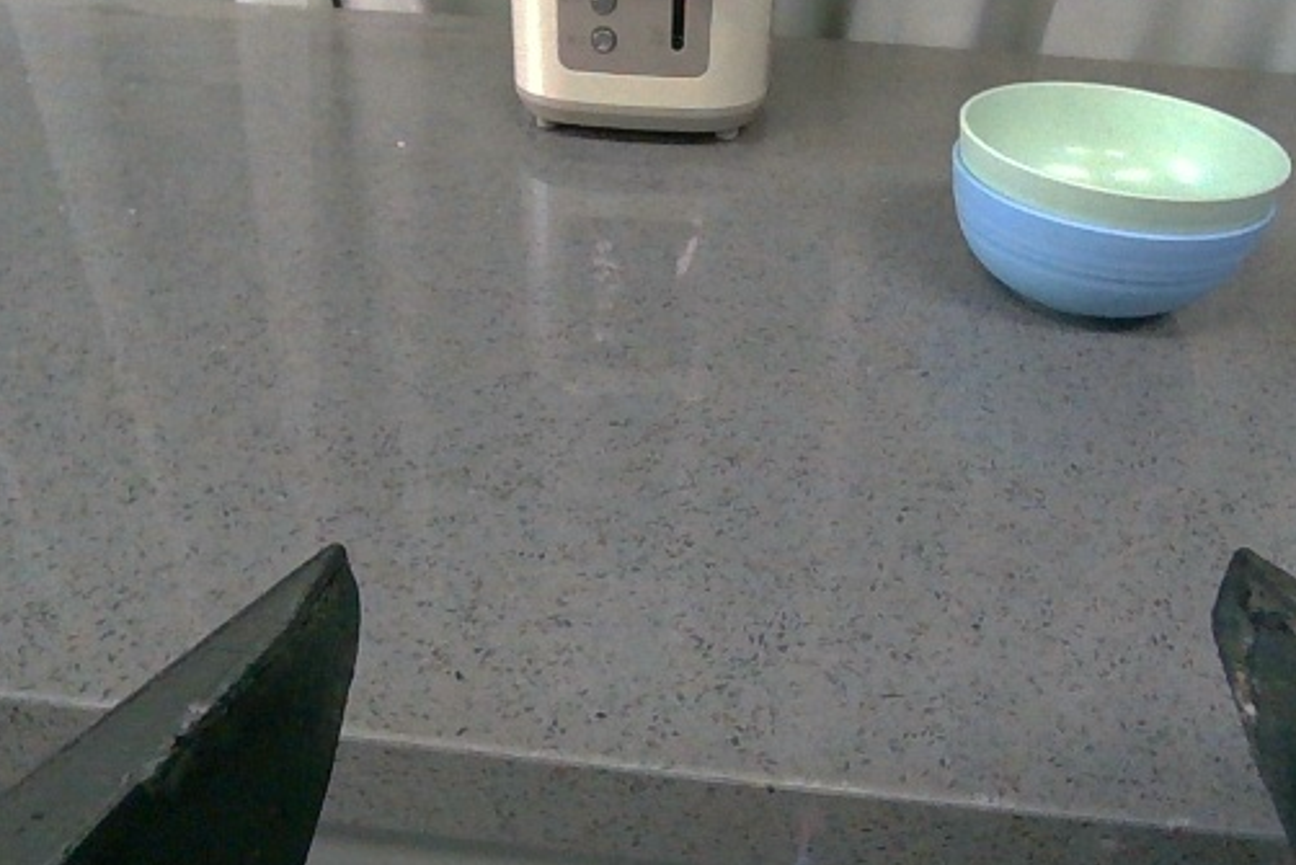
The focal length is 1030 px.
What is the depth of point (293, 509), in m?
0.327
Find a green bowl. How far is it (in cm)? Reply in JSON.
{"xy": [1121, 158], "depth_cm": 50.0}
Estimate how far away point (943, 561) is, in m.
0.317
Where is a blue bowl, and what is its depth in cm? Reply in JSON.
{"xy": [1080, 269], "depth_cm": 41.3}
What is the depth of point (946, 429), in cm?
37.5
